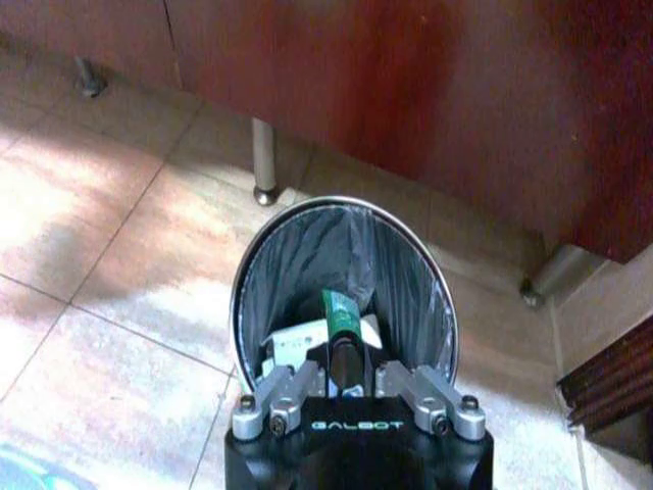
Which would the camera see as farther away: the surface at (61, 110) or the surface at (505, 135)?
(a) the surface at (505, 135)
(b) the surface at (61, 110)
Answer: b
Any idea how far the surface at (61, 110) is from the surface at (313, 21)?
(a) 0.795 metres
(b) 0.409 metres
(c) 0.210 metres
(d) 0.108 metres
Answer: a
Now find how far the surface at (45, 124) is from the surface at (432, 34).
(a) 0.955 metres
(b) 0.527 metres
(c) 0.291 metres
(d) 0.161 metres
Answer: a
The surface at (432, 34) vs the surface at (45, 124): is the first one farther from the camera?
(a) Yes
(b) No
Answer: b
